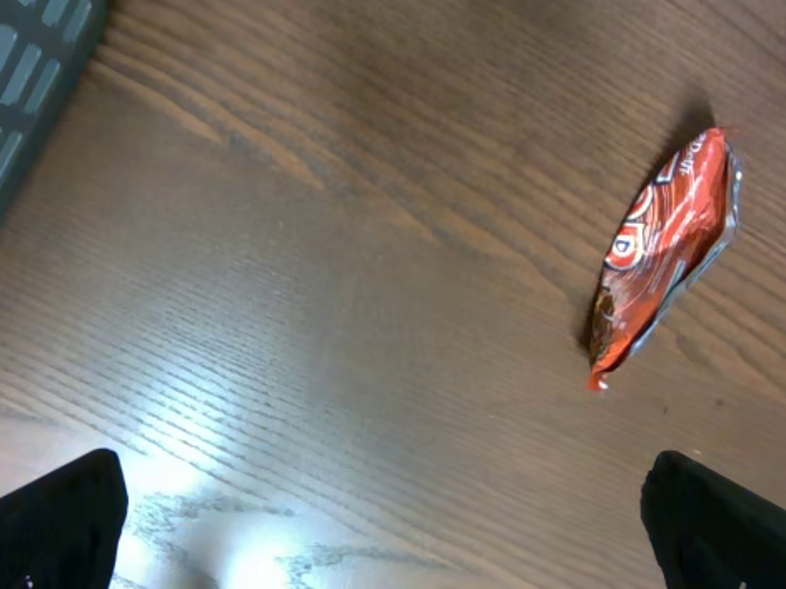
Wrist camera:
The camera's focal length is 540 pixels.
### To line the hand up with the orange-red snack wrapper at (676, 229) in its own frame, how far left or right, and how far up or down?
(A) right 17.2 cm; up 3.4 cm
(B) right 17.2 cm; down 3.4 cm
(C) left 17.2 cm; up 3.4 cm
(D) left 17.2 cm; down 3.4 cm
B

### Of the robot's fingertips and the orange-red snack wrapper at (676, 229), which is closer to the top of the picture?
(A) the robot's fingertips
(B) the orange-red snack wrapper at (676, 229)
B

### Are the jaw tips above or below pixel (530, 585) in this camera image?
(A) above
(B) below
A

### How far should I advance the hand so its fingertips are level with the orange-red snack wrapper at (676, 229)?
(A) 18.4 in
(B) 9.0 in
B

